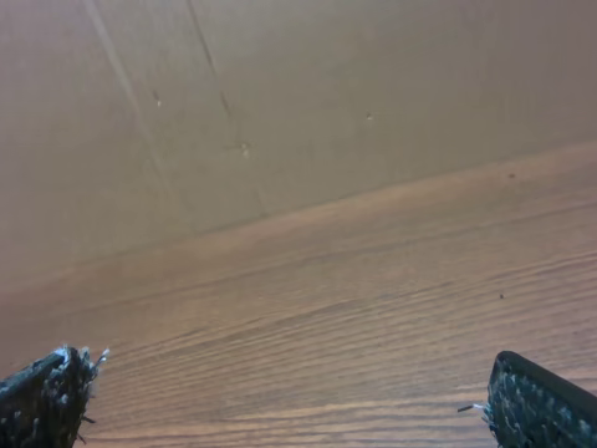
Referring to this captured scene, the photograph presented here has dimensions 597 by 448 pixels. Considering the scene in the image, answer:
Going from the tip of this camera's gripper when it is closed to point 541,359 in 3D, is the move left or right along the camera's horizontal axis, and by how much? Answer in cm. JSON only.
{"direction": "right", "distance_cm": 17.3}

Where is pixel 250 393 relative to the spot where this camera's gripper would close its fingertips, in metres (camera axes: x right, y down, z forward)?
(-0.039, 0.108, 0.243)

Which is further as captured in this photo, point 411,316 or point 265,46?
point 265,46

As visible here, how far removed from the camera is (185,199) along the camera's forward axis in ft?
2.182

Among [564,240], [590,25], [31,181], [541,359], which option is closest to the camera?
[541,359]

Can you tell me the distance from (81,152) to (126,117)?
104 millimetres

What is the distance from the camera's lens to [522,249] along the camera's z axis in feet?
1.286

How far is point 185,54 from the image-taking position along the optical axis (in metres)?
0.565

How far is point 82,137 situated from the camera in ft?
2.081

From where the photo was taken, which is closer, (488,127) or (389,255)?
(389,255)

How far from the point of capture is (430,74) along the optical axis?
54.4 cm

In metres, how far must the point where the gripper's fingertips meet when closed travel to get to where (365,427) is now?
0.219

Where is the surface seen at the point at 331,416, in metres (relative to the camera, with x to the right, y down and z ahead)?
(0.024, 0.141, 0.297)

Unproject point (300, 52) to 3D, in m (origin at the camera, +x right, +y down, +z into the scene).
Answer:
(0.003, -0.234, 0.549)

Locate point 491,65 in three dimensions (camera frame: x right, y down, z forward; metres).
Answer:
(0.256, -0.210, 0.532)

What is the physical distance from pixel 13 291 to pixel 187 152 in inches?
16.86

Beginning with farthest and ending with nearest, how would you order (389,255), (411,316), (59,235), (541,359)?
(59,235) → (389,255) → (411,316) → (541,359)

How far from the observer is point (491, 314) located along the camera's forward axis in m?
0.333

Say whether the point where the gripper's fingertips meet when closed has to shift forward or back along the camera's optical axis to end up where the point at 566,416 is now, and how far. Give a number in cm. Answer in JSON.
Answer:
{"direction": "back", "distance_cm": 2.3}

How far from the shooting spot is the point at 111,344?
1.548ft

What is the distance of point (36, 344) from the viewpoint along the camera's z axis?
0.525 meters

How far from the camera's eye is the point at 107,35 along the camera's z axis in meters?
0.563

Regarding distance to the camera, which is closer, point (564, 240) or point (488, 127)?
point (564, 240)

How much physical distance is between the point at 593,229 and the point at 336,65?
362 mm

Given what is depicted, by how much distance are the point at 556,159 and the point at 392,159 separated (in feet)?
0.699

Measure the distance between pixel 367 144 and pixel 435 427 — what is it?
415mm

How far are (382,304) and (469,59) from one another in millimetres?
359
